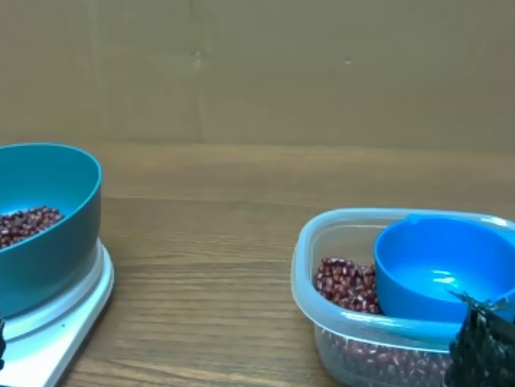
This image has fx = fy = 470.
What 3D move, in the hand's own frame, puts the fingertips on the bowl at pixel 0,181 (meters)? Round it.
0.20 m to the left; 0.11 m down; 0.29 m forward.
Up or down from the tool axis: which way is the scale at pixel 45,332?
Down.
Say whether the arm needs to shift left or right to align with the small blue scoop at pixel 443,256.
Right.
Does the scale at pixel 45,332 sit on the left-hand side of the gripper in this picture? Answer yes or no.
Yes.
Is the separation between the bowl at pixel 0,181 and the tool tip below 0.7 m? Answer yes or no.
Yes.
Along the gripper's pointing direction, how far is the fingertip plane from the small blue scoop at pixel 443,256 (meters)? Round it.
0.20 m.
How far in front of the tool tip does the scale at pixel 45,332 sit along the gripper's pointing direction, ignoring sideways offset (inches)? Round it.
6 in.
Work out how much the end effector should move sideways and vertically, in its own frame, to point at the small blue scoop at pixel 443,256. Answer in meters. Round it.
0.15 m to the right; 0.13 m down.
